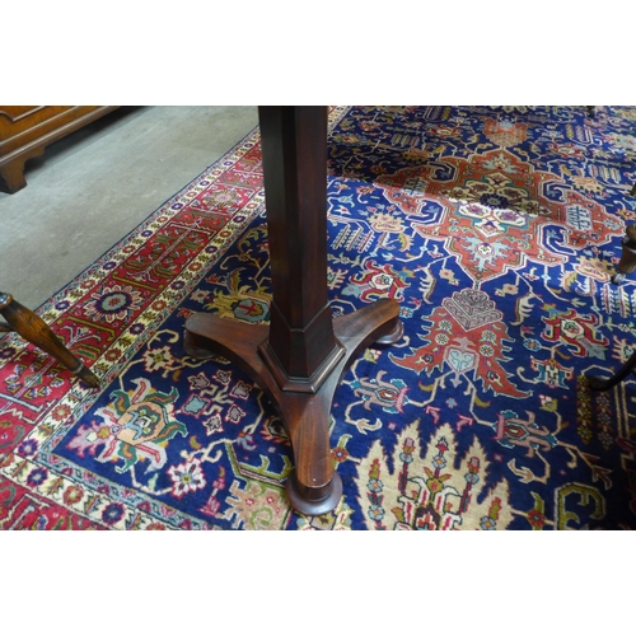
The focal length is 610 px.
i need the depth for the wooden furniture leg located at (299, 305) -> 87 cm
